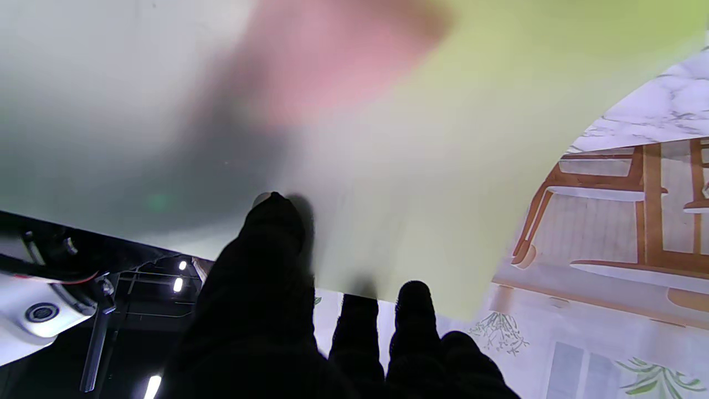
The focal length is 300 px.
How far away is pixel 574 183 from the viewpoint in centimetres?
49.7

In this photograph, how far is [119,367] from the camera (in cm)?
387.4

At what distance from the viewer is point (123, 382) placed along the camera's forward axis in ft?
12.48

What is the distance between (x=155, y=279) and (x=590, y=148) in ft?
19.03

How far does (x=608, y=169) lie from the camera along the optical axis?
18.33 inches

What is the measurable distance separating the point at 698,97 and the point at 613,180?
0.28 m

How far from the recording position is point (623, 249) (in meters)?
0.44

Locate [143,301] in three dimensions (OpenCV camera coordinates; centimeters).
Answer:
(-314.9, 137.2, 463.3)

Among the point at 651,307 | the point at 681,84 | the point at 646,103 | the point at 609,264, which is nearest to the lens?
the point at 681,84

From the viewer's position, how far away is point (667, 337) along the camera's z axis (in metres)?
0.38

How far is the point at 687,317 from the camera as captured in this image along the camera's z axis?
1.234 ft

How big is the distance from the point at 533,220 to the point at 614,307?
172 mm

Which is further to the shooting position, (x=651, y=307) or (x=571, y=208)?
(x=571, y=208)

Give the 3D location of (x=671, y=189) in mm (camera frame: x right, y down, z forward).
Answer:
(453, -32, 416)

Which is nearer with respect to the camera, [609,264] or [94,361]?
[609,264]

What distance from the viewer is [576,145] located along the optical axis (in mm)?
342

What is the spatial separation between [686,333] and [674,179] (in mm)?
205

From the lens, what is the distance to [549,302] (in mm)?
491

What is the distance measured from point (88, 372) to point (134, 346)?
156.86 inches

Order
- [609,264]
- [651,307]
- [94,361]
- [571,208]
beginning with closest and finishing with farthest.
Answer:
[651,307], [609,264], [571,208], [94,361]

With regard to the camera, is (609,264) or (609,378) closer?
(609,378)

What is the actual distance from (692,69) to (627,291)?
0.35 m

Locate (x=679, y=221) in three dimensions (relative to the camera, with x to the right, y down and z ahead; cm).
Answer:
(45.7, 1.3, 40.9)
